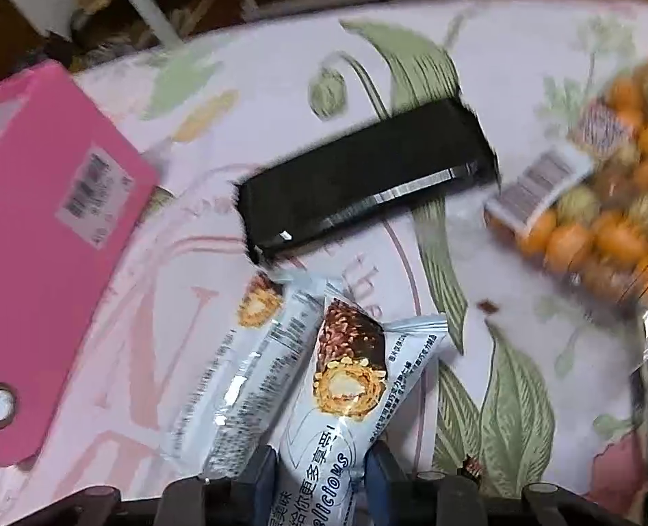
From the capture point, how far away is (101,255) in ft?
0.910

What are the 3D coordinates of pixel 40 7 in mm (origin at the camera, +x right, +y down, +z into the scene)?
(-973, -945, 1432)

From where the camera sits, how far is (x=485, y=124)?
0.773 feet

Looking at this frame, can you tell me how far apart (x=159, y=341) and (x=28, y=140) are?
0.412ft

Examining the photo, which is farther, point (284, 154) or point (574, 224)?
point (284, 154)

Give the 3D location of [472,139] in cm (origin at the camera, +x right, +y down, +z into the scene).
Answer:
(6.4, -5.5, 21.3)

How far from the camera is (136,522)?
7.7cm

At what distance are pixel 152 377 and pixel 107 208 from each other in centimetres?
11.0

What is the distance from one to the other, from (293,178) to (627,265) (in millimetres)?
155

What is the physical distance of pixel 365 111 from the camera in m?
0.271

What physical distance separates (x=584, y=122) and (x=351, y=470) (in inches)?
6.04

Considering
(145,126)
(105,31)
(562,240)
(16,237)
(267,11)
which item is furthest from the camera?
(105,31)

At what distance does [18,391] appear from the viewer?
0.226m

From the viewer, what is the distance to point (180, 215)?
0.932 ft

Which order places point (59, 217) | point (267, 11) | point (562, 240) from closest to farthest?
point (562, 240) → point (59, 217) → point (267, 11)

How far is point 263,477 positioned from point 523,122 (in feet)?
0.656

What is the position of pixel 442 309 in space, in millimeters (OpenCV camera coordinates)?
(45, 17, 191)

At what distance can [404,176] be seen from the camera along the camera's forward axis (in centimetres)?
21.7

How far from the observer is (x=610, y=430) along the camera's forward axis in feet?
0.471

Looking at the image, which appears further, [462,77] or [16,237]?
[462,77]

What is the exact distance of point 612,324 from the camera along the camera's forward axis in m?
0.162

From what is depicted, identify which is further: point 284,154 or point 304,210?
point 284,154

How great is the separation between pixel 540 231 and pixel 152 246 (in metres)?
0.207
